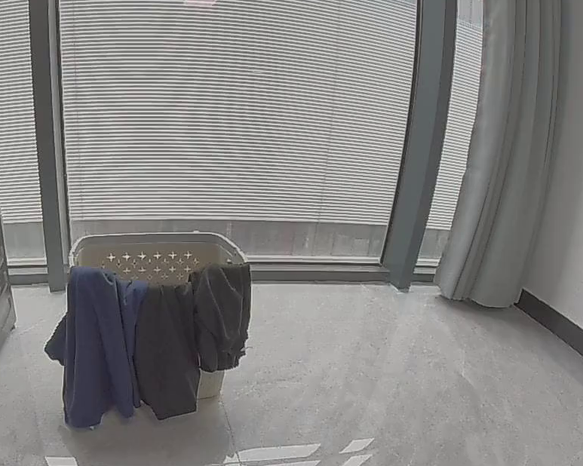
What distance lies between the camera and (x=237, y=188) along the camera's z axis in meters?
1.633

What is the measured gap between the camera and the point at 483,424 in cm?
103.6

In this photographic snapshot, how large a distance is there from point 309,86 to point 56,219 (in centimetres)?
111.1

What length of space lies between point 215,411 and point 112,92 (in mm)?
1164

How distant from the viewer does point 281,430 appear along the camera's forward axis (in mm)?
859

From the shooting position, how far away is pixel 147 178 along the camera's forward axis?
147.4 cm

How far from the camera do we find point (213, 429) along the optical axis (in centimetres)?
80.6

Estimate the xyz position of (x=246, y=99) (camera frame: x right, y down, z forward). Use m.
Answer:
(-0.152, -0.517, 1.548)

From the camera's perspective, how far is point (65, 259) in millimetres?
1292

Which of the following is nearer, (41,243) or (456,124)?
(41,243)

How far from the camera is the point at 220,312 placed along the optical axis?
2.486 ft

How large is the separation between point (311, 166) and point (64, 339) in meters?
1.267

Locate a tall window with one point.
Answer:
(235, 10)

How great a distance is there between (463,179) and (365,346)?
3.015 ft

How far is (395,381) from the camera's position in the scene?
45.29 inches

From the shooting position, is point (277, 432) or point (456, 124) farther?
point (456, 124)

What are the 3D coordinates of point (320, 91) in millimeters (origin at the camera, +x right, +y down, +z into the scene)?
(135, -566, 1655)

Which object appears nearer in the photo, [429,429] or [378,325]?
[429,429]
